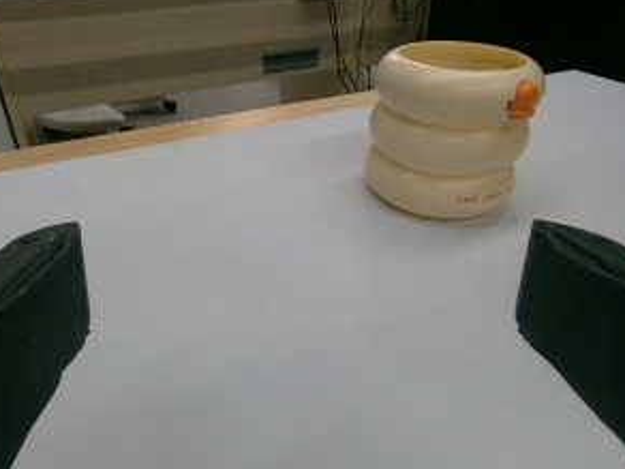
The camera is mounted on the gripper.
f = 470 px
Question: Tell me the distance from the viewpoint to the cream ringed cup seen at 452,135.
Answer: It's 27.8 cm away.

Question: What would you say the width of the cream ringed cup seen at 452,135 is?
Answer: I'd say 9.5 cm.

